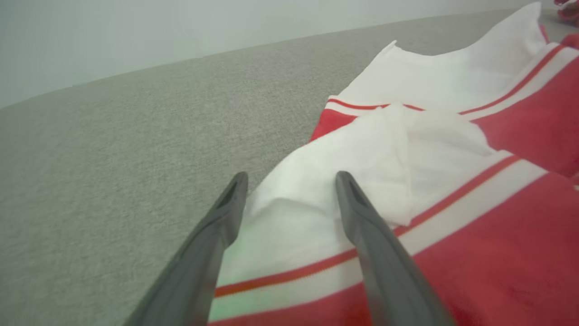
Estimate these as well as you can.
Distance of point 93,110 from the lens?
20.0 cm
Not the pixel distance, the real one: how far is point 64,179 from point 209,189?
11.0 cm
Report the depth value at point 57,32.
32.7 cm
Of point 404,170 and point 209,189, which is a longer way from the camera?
Point 209,189
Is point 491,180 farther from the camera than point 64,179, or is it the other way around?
Point 64,179
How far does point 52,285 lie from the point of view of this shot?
10.1 cm
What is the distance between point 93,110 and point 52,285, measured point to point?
16.7 cm
